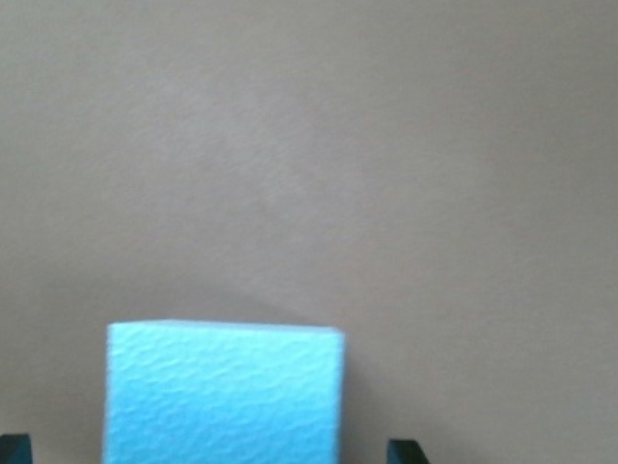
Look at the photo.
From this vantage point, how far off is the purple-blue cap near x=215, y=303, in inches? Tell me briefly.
I can't spot any purple-blue cap.
Where in the image can you see a blue block?
x=221, y=452
Say the depth of the spot at x=456, y=341. [inches] Tell me briefly.
Depth: 8.3 inches.
